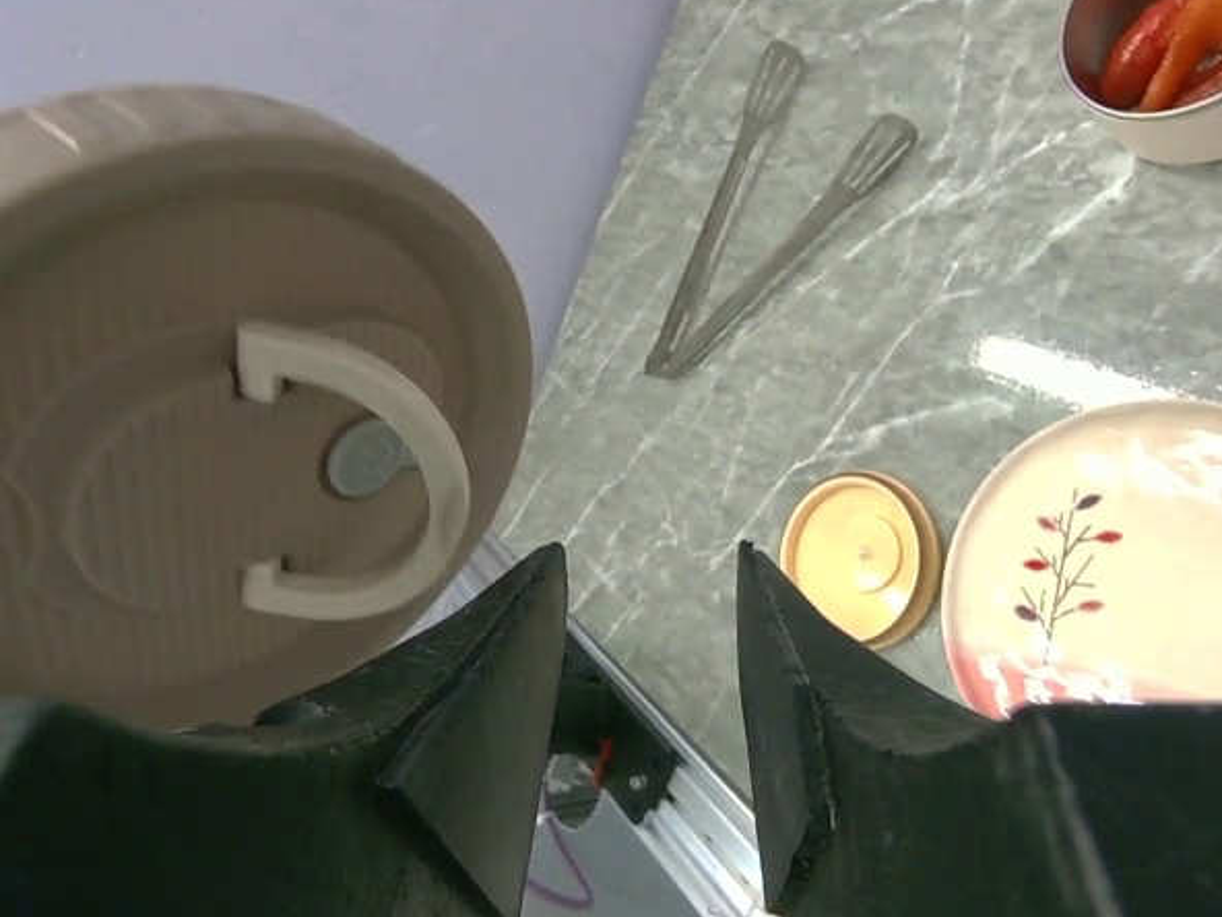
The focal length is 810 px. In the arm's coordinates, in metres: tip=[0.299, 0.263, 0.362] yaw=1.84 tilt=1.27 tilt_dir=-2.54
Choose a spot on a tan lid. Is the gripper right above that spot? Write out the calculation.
Tan lid: at (859, 548)
Spot straight below the gripper: (1202, 632)
Offset right in the picture ≈ -0.180 m
Offset up in the picture ≈ 0.059 m
Picture right, in the arm's axes = (cos(yaw), sin(yaw)) = (cos(1.84), sin(1.84)) = (-0.266, 0.964)
Picture up, in the arm's axes = (-sin(yaw), cos(yaw)) = (-0.964, -0.266)
Move = offset right × picture right + offset up × picture up = -0.180 × (-0.266, 0.964) + 0.059 × (-0.964, -0.266) = (-0.009, -0.189) m
New position = tip + move = (0.299, 0.263) + (-0.009, -0.189) = (0.290, 0.074) m
Distance to move = √((-0.009)² + (-0.189)²) = 0.189 m
Lined up (within 0.02 m)? 0.189 ≥ 0.02, so no
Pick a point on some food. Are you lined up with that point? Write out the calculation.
Food: at (1208, 21)
Spot straight below the gripper: (1202, 632)
Offset right in the picture ≈ 0.052 m
Offset up in the picture ≈ 0.284 m
Picture right, in the arm's axes = (cos(yaw), sin(yaw)) = (cos(1.84), sin(1.84)) = (-0.266, 0.964)
Picture up, in the arm's axes = (-sin(yaw), cos(yaw)) = (-0.964, -0.266)
Move = offset right × picture right + offset up × picture up = 0.052 × (-0.266, 0.964) + 0.284 × (-0.964, -0.266) = (-0.288, -0.025) m
New position = tip + move = (0.299, 0.263) + (-0.288, -0.025) = (0.011, 0.238) m
Distance to move = √((-0.288)² + (-0.025)²) = 0.289 m
Lined up (within 0.02 m)? 0.289 ≥ 0.02, so no
